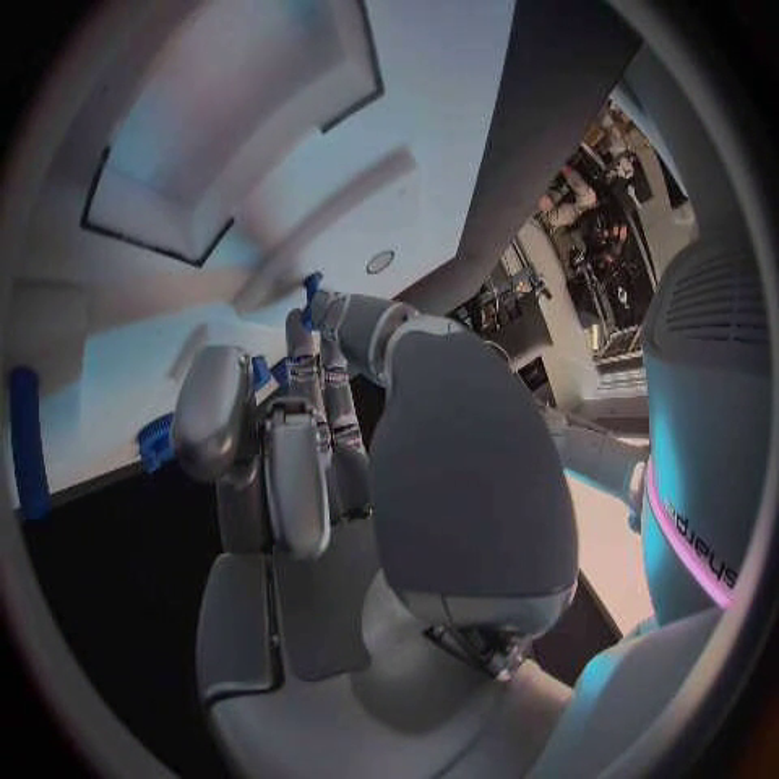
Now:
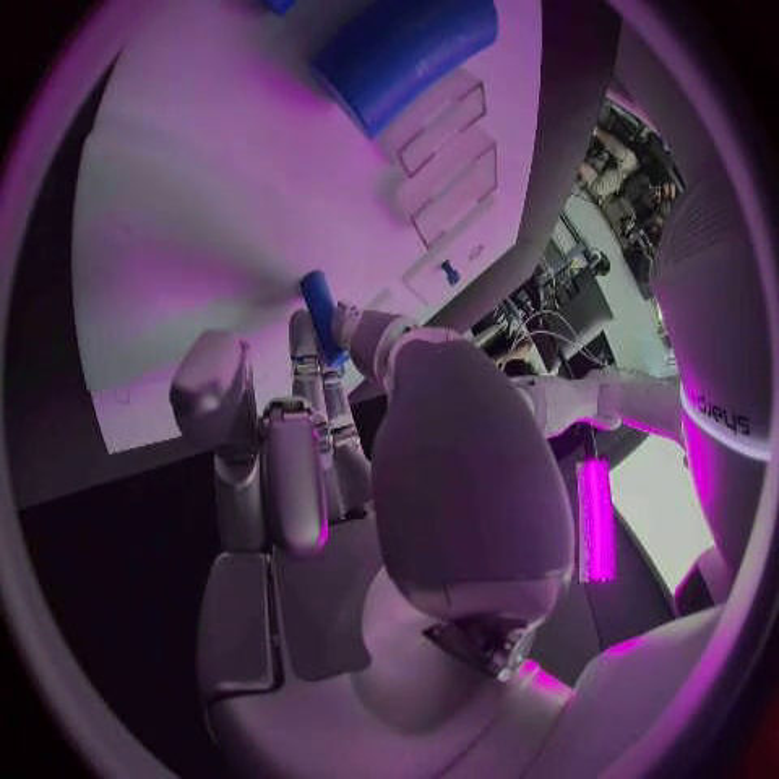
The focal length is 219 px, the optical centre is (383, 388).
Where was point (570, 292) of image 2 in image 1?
[511, 314]
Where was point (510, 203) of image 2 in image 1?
[448, 186]
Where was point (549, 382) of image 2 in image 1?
hidden
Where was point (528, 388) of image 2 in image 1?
hidden
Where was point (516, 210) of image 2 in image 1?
[459, 203]
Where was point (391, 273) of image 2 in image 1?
[196, 303]
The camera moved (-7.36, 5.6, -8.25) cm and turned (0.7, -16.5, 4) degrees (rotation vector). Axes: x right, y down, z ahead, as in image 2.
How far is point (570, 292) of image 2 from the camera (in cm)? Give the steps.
Match in image 1: (511, 314)
Lens distortion: too large to triangulate
Estimated depth ≈ 109.9 cm
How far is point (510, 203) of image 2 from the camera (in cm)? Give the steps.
Match in image 1: (448, 186)
Lens distortion: too large to triangulate
Estimated depth ≈ 18.1 cm
